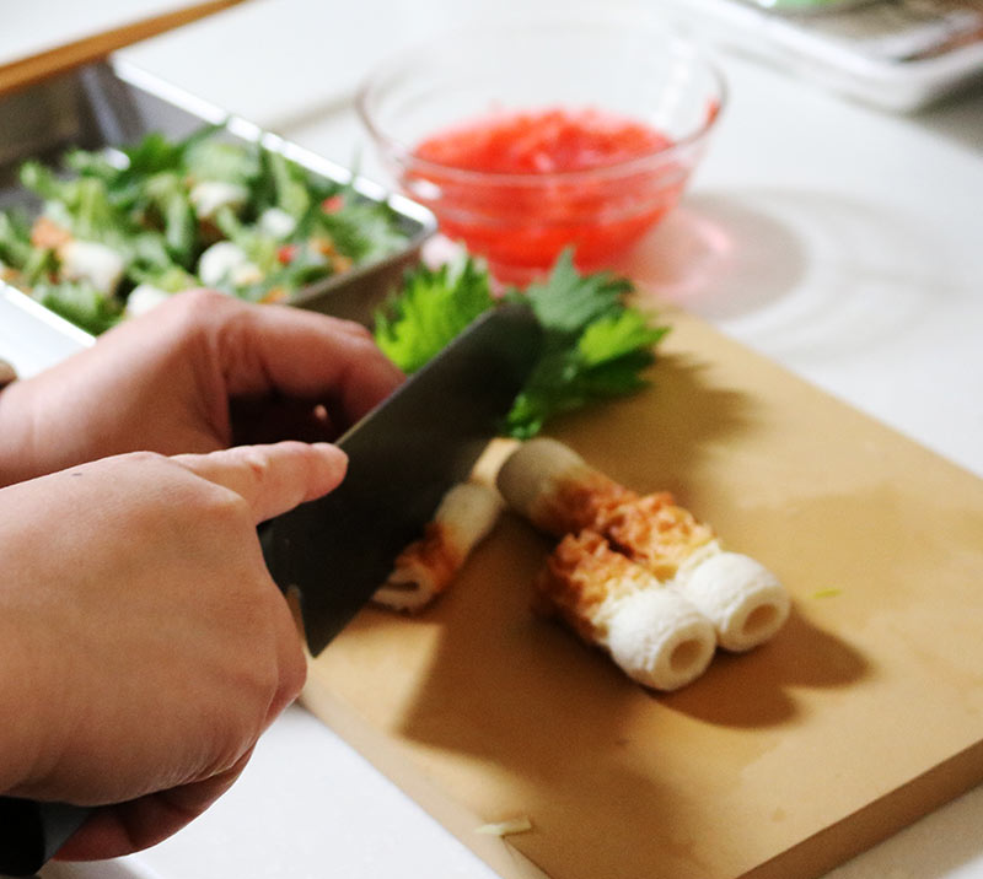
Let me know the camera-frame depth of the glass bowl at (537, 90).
0.970 m
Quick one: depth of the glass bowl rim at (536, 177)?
0.788 m
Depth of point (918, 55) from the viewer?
0.931 m
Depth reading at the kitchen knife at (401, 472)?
0.664 m
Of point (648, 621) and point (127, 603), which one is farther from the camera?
point (648, 621)
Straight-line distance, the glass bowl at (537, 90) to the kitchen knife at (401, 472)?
0.369 m
